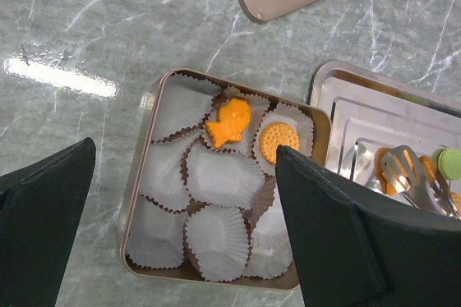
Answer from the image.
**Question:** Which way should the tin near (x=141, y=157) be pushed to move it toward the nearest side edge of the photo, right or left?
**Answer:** Left.

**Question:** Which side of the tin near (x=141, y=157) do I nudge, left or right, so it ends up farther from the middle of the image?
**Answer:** Right.

